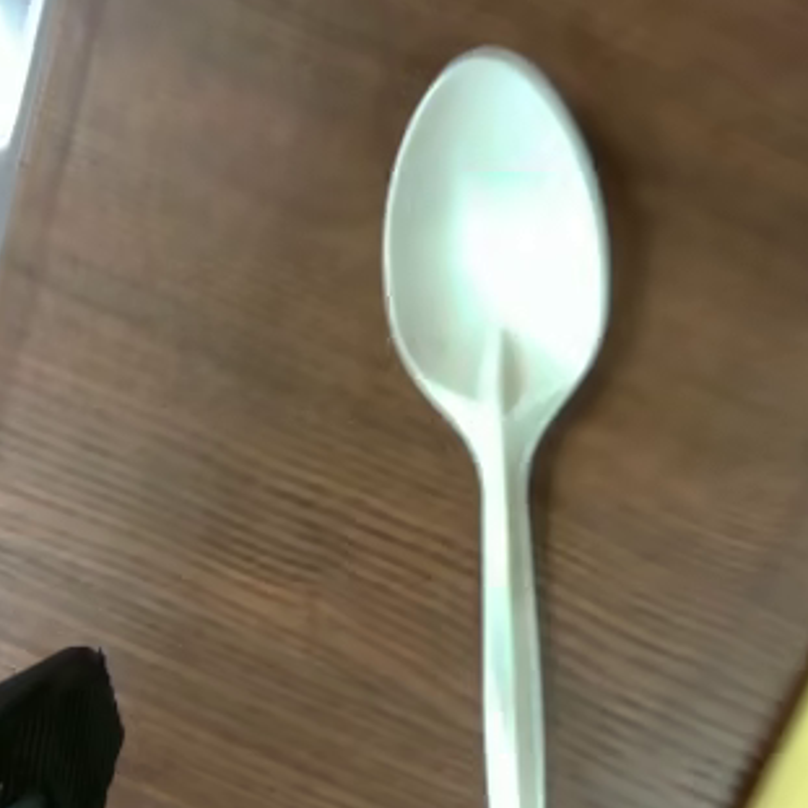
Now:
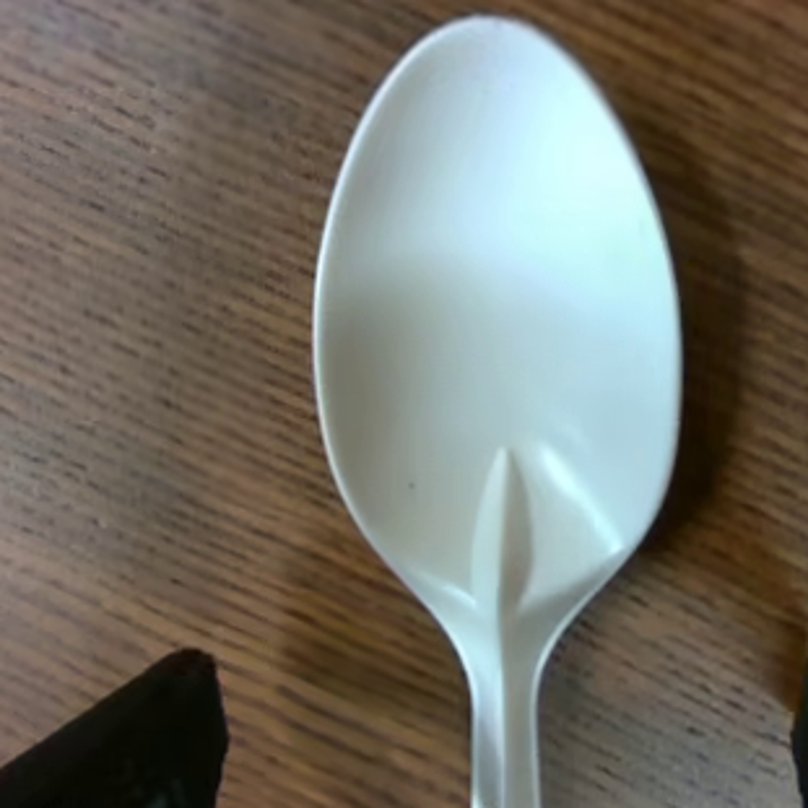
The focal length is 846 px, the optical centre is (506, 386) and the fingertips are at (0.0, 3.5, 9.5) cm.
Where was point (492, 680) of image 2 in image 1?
[496, 463]
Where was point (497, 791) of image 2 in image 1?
[501, 549]
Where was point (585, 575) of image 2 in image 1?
[555, 392]
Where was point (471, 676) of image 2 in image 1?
[482, 465]
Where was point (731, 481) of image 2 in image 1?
[644, 336]
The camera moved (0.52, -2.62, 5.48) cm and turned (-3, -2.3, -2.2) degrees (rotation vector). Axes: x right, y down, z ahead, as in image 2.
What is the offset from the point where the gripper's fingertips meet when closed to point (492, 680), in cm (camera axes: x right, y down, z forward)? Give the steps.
Match in image 1: (496, 463)
Lens distortion: small
Without the rotation = (496, 463) rotated by (3, 2.3, 2.2) degrees = (528, 419)
Parallax in y = 419 − 680 = -261 px
Pixels from centre = 419 − 386 = 33 px
Depth = (focal length × move down − pixels from centre × move ahead) / parallax = (846 × (-2.62) − 33 × 5.48) / (-261) = (-2216.52 − 180.84) / (-261) = -2397.36 / (-261) = 9.2 cm
Right of the camera = (x − centre x) × depth / focal length = (492 − 506) × 9.2 / 846 = -0.2 cm
Down from the camera = (y − centre y) × depth / focal length = (680 − 386) × 9.2 / 846 = 3.2 cm
Offset = (right, down, depth) − fingertips = (-0.2, 3.2, 9.2) − (0.0, 3.5, 9.5) = (-0.2, -0.3, -0.3) cm
Is that point where the fingertips would close? yes
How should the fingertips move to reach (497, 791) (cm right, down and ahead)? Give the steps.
Match in image 1: (501, 549)
Lens distortion: small
Without the rotation = (501, 549) rotated by (3, 2.3, 2.2) degrees = (530, 504)
Parallax in y = 504 − 791 = -287 px
Pixels from centre = 504 − 386 = 118 px
Depth = (focal length × move down − pixels from centre × move ahead) / parallax = (846 × (-2.62) − 118 × 5.48) / (-287) = (-2216.52 − 646.64) / (-287) = -2863.16 / (-287) = 10.0 cm
Right of the camera = (x − centre x) × depth / focal length = (497 − 506) × 10.0 / 846 = -0.1 cm
Down from the camera = (y − centre y) × depth / focal length = (791 − 386) × 10.0 / 846 = 4.8 cm
Offset = (right, down, depth) − fingertips = (-0.1, 4.8, 10.0) − (0.0, 3.5, 9.5) = (-0.1, 1.3, 0.5) cm
Is that point where the fingertips would close? maybe
